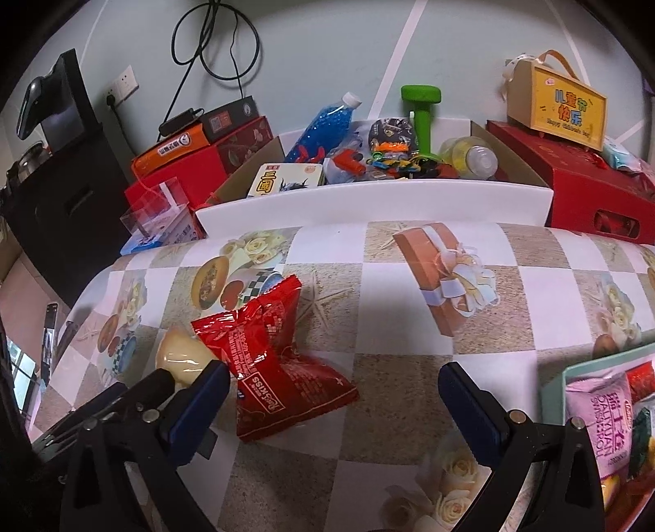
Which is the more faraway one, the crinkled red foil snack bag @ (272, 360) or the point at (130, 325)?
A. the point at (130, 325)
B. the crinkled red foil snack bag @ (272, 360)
A. the point at (130, 325)
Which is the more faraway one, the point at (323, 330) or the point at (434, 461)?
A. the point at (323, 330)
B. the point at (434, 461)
A. the point at (323, 330)
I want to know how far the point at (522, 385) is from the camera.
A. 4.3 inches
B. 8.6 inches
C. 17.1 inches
A. 4.3 inches
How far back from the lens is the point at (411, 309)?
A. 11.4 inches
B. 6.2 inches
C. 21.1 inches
B. 6.2 inches
